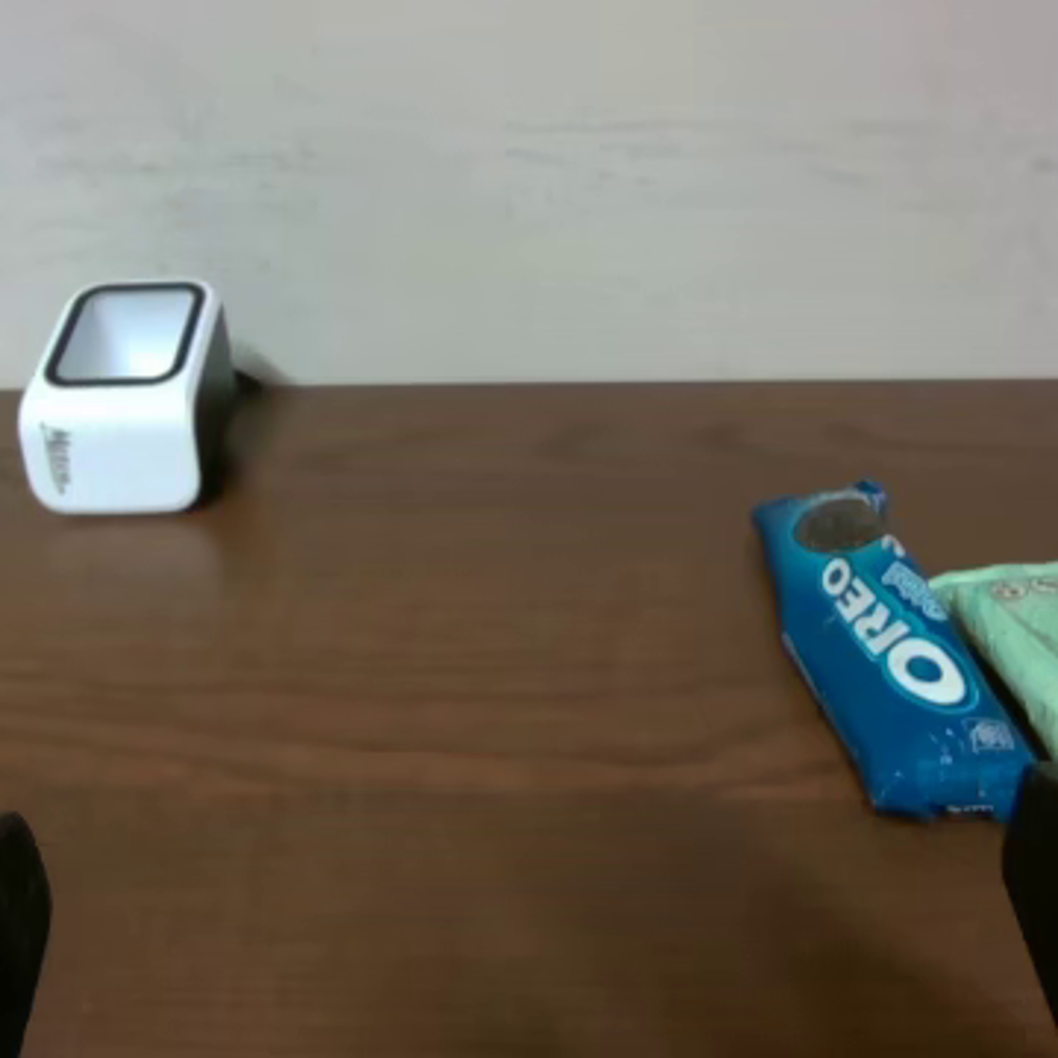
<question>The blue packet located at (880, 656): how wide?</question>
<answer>0.05 m</answer>
